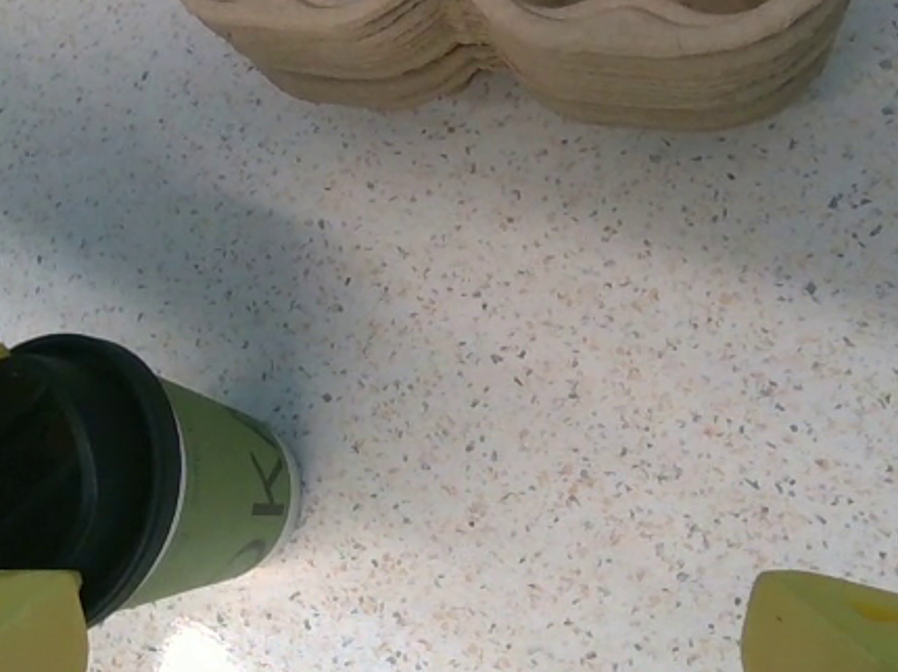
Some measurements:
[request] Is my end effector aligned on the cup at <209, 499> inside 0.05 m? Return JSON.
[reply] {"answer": false}
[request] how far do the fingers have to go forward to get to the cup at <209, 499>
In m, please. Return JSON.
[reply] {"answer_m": 0.125}
